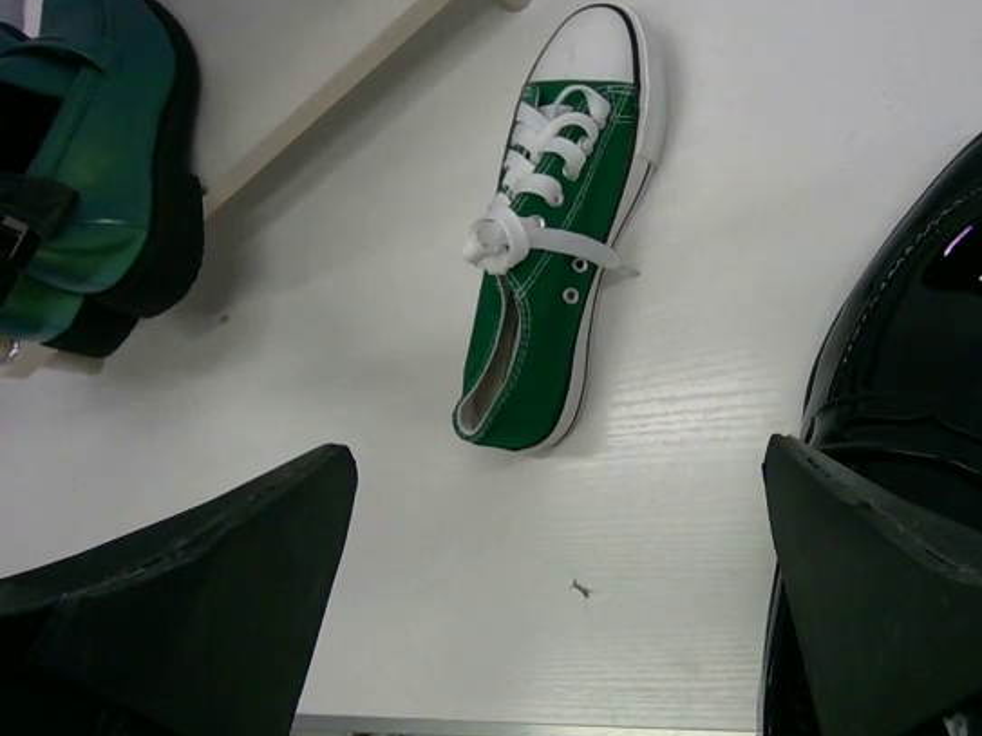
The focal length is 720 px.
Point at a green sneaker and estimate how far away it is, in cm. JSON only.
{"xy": [552, 273], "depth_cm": 36.0}
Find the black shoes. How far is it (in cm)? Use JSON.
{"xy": [959, 326], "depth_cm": 28.4}
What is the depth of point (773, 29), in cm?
39.2
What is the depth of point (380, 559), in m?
0.444
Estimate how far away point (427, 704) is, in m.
0.415
